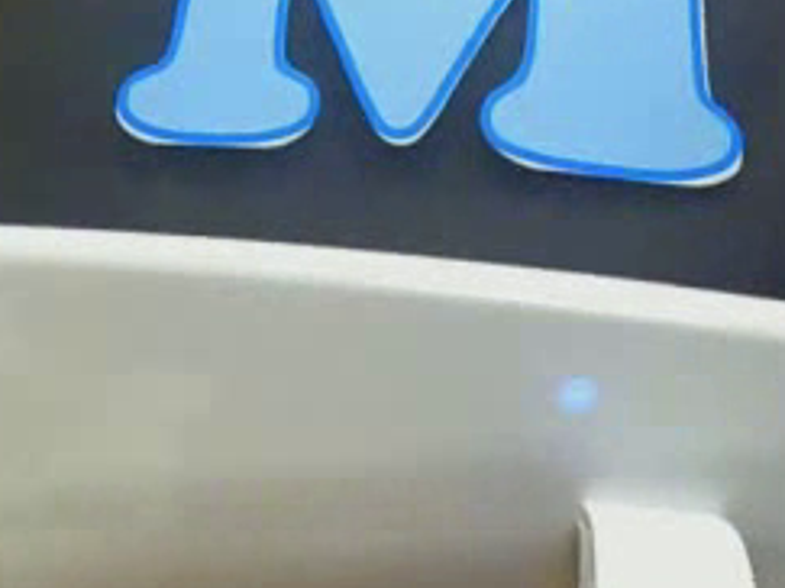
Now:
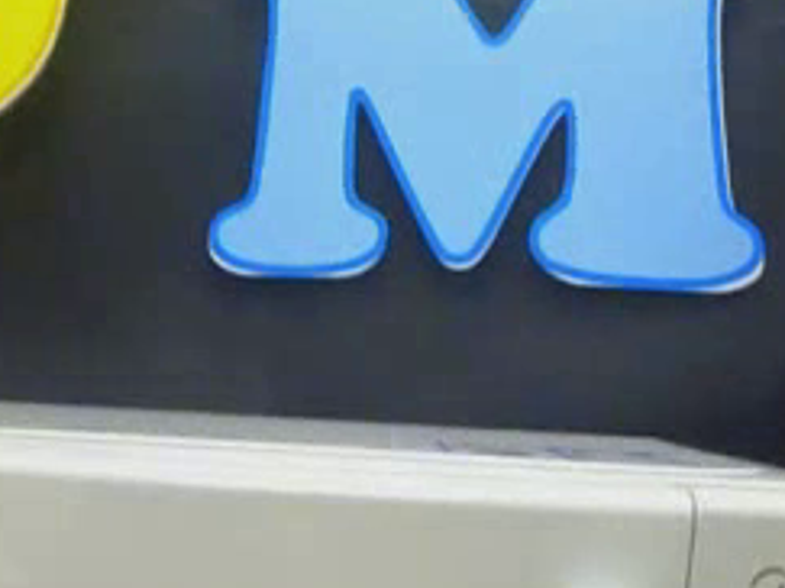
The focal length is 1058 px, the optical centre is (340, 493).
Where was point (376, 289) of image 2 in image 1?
[303, 164]
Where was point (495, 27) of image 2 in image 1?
out of view
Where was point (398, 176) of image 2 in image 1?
[337, 43]
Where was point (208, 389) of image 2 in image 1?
hidden
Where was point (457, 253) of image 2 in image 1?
[397, 128]
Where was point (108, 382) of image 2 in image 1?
out of view
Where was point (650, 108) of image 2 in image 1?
out of view
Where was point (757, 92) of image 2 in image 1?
out of view
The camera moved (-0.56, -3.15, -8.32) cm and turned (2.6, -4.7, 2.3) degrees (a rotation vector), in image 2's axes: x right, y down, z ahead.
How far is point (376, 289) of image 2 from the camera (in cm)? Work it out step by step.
Match in image 1: (303, 164)
Lens distortion: too large to triangulate
Depth by eye ≈ 62.3 cm
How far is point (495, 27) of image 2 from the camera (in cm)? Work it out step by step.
Match in image 1: out of view, so can't triangulate
Depth by eye ≈ 60.6 cm
